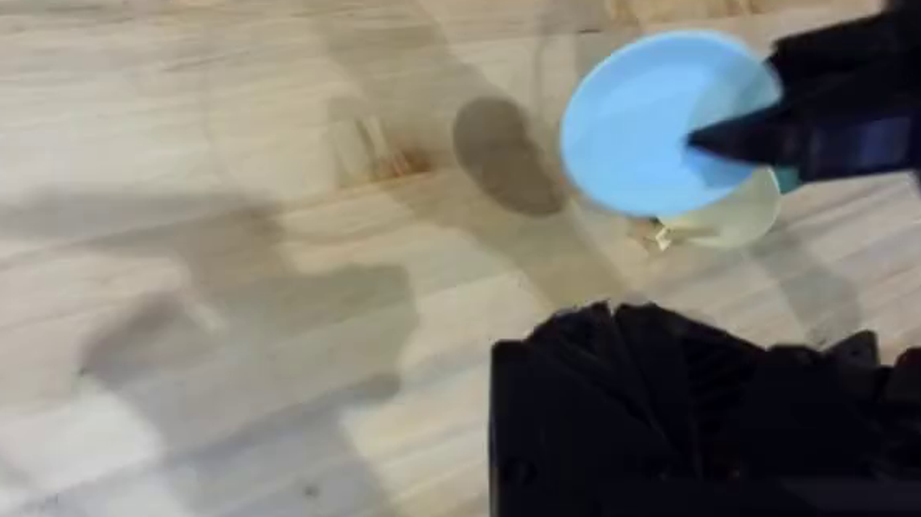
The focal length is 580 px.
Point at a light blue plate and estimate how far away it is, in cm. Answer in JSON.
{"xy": [683, 81], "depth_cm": 29.8}
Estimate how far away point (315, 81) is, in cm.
40.0
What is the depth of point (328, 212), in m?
0.407
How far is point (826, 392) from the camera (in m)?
0.150
